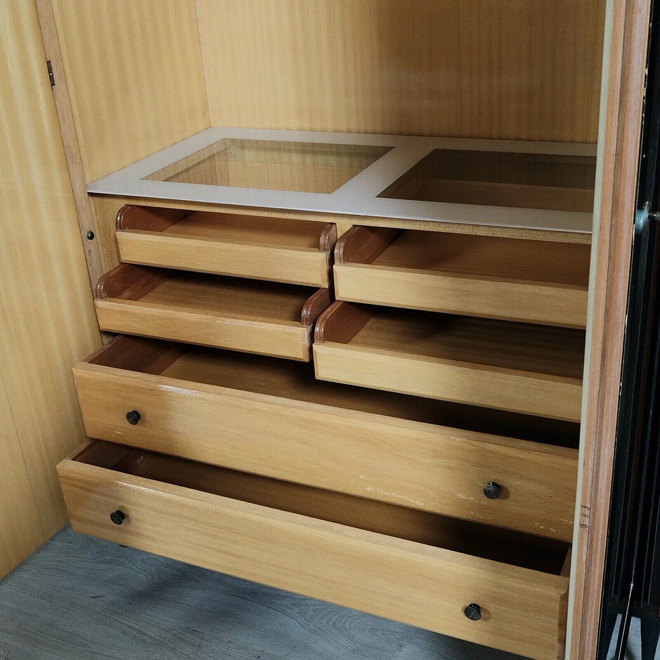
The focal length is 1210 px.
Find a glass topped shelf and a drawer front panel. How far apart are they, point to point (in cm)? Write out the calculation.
Glass topped shelf: pixel (373, 176), depth: about 197.4 cm
Drawer front panel: pixel (335, 447), depth: about 182.2 cm
Gap in the image plane: about 43.2 cm
Depth gap = 197.4 - 182.2 = 15.2 cm
Total distance = sqrt(gap in the image plane^2 + depth gap^2) = sqrt(43.2^2 + 15.2^2) = 45.8 cm
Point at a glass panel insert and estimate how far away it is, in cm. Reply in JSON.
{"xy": [273, 165], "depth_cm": 207.4}
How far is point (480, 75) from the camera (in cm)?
210.0
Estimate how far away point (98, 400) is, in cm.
198.0
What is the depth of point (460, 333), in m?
1.942
